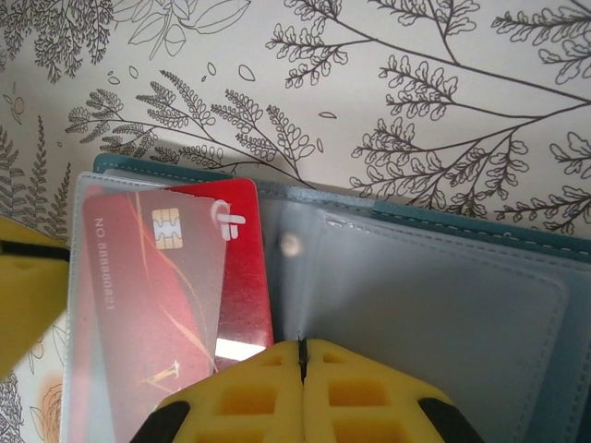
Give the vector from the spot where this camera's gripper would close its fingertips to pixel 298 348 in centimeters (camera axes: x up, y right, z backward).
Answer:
(0.6, -0.1, 1.0)

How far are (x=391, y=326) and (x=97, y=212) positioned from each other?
8.6 cm

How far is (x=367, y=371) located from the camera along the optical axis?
0.072 meters

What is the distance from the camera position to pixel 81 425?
0.110 metres

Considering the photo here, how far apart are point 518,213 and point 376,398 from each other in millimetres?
49

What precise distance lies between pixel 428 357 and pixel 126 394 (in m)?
0.085

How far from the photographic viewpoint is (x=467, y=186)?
0.266 ft

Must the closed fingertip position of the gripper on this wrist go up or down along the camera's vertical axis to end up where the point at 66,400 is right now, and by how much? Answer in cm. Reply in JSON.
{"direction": "down", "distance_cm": 2.0}

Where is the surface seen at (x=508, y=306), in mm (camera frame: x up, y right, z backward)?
(-18, 44, -75)

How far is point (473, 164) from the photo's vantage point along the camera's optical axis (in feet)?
0.264

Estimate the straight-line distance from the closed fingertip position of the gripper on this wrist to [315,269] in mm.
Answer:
23

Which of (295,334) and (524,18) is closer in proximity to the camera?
(524,18)

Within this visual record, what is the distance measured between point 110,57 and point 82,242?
7.1 cm

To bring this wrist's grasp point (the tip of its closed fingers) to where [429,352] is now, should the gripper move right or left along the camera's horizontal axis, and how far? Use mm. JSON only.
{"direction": "right", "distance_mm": 29}

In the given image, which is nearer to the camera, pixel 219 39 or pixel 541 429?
pixel 541 429

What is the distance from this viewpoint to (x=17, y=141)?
159 millimetres

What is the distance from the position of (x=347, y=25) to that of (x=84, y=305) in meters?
0.108

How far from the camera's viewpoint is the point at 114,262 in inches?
4.01

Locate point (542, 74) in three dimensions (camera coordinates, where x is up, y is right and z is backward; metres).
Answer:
(0.030, 0.051, -0.074)

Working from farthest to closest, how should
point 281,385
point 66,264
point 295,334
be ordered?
point 66,264, point 295,334, point 281,385

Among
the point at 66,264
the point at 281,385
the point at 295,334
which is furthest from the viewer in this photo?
the point at 66,264

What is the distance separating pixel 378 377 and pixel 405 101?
62 millimetres

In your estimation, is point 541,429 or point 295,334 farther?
point 295,334

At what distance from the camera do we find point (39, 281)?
109mm

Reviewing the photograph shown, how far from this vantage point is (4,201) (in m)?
0.166

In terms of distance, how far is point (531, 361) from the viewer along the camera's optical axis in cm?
7.4

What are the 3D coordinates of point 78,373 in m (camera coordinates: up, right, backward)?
(-0.046, -0.067, -0.109)
